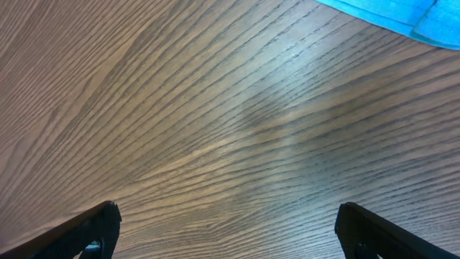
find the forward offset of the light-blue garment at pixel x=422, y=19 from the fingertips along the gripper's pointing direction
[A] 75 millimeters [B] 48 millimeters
A
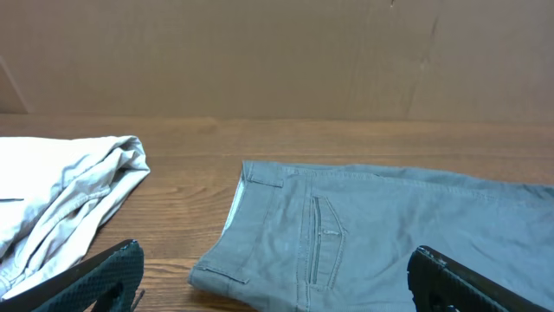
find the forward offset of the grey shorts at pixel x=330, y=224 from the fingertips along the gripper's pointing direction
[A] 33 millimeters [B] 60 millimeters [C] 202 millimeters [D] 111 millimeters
C
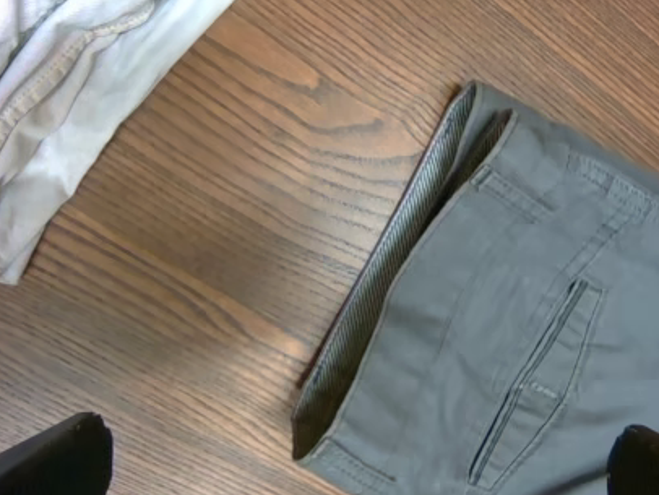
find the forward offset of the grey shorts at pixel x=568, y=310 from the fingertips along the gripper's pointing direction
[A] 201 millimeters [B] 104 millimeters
A
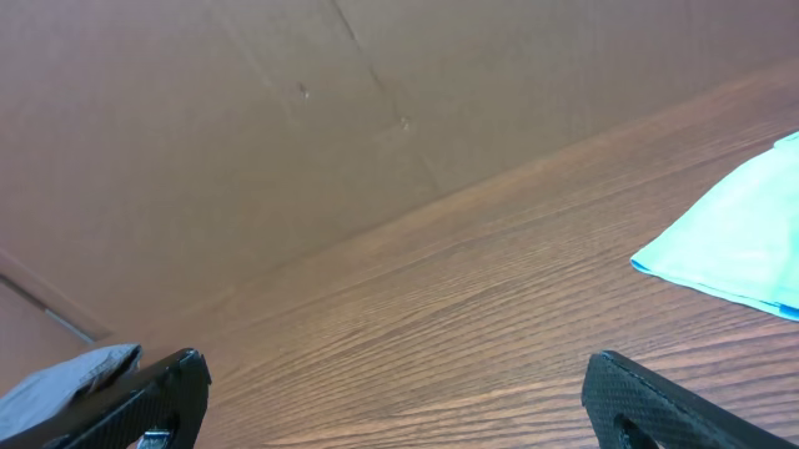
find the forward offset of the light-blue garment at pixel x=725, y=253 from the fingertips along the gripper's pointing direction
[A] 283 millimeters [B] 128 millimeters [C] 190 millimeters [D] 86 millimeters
C
